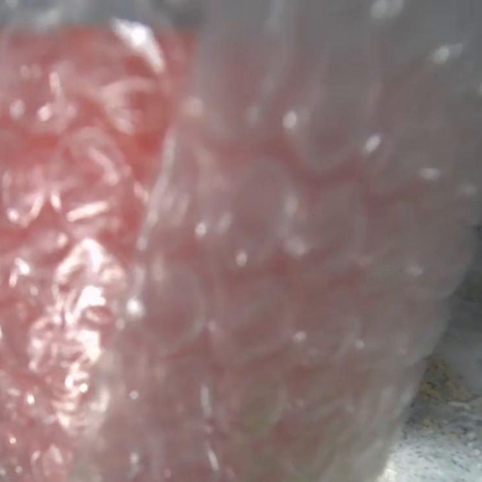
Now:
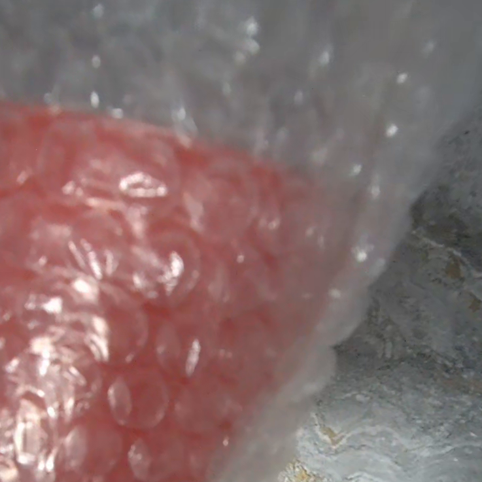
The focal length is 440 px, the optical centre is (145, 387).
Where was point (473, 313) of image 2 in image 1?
out of view
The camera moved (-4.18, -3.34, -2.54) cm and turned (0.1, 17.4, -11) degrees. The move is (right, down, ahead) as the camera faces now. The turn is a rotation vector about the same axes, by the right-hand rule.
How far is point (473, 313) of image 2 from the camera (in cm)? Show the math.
Match in image 1: out of view, so can't triangulate
Depth by eye ≈ 14.5 cm
